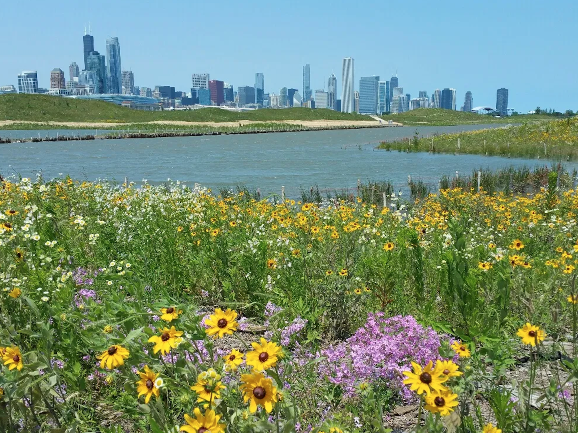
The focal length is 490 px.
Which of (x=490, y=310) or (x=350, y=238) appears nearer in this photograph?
(x=490, y=310)

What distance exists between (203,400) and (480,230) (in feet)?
17.6

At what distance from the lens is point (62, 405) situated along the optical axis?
2388 millimetres

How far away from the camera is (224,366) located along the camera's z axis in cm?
178

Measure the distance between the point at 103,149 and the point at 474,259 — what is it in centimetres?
4082

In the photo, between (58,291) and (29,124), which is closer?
(58,291)

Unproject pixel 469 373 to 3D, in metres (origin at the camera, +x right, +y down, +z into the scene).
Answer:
(0.65, 0.57, 1.73)

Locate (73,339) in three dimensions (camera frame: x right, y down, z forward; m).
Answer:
(-1.19, 0.68, 2.73)

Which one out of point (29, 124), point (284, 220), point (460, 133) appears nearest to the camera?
point (284, 220)

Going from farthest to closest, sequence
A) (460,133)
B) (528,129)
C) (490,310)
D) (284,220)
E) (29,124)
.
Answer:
1. (29,124)
2. (460,133)
3. (528,129)
4. (284,220)
5. (490,310)

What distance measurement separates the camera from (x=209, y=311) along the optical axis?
3989 mm

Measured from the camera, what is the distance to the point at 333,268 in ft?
12.9

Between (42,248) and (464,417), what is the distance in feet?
11.9

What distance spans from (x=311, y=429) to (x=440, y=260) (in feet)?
8.43

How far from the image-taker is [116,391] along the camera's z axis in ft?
8.97

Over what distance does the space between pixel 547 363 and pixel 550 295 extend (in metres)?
0.70

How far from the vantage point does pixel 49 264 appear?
374 centimetres

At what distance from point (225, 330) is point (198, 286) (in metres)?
2.72

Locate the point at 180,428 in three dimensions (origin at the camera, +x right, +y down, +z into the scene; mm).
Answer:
(-339, 662, 1535)

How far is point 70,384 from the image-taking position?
107 inches

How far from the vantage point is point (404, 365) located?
2789 millimetres

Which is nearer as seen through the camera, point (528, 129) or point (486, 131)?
point (528, 129)

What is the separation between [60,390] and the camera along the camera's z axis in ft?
8.49
